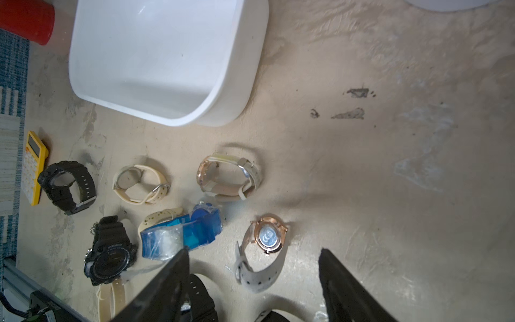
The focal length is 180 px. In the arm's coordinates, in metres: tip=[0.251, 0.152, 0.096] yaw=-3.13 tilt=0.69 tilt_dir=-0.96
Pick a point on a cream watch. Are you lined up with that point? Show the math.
Cream watch: at (127, 177)
Going straight down, the gripper lands at: (293, 224)
Gap right in the image ~ -0.222 m
Gap up in the image ~ 0.041 m
Image right, in the arm's axes = (cos(yaw), sin(yaw)) = (cos(-3.13), sin(-3.13)) = (-1.000, -0.012)
Image up, in the arm's axes = (-sin(yaw), cos(yaw)) = (0.012, -1.000)
Move = gap right * image right + gap up * image up = -0.222 * (-1.000, -0.012) + 0.041 * (0.012, -1.000) = (0.222, -0.038) m
New position = tip + move = (0.251, 0.152) + (0.222, -0.038) = (0.473, 0.114) m
Distance to move = sqrt(0.222**2 + (-0.038)**2) = 0.225 m
Lined up (within 0.02 m)? 0.225 >= 0.02, so no
